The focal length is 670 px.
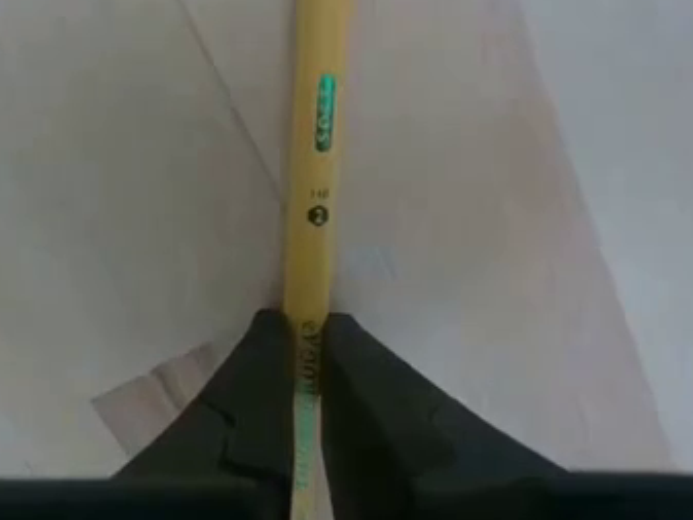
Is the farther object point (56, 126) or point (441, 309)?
point (441, 309)

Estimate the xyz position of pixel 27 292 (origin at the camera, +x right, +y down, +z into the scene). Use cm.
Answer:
(-4.7, 0.5, 9.3)

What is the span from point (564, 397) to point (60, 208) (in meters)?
0.088

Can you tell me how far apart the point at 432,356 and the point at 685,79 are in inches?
2.19

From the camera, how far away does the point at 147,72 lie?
3.41 inches

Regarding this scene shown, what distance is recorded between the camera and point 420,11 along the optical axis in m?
0.093

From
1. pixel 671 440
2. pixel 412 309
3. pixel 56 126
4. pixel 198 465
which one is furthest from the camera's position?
pixel 671 440

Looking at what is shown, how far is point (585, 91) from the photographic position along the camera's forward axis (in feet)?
0.338

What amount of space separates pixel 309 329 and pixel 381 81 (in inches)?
1.47

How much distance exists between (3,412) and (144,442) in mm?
23

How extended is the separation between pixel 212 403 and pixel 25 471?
0.051 m

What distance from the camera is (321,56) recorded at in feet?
0.289

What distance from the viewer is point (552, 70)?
10.1cm

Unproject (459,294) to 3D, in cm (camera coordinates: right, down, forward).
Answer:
(1.7, 0.5, 11.0)

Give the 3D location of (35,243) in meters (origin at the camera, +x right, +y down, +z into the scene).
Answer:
(-0.045, -0.002, 0.091)

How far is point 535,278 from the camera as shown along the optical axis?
0.112 meters

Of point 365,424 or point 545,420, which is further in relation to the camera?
point 545,420

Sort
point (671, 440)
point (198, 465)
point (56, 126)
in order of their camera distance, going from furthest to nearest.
1. point (671, 440)
2. point (56, 126)
3. point (198, 465)

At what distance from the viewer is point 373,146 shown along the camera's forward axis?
98 millimetres

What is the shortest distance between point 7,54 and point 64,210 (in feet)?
0.074

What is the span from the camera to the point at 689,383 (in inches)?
4.97

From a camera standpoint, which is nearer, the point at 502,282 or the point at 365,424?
the point at 365,424

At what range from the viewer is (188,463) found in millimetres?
60
